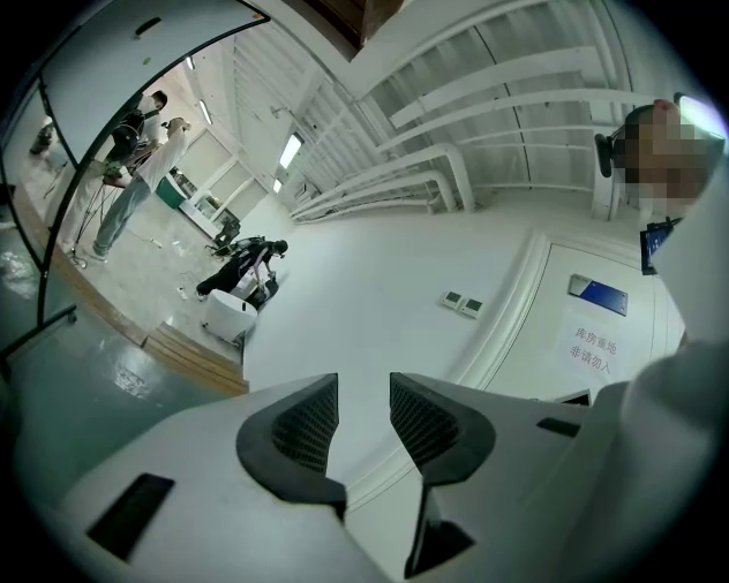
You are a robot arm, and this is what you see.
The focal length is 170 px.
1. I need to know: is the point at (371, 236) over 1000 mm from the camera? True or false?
True
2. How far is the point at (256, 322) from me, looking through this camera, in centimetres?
Roughly 229.4 cm.
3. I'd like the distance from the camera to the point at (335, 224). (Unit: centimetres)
About 292.2 cm.
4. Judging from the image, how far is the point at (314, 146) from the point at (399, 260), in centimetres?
About 221.1 cm, straight-line.
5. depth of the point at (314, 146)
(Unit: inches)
79.4 in, roughly.
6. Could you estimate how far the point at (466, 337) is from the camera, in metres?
Close to 0.661 m.
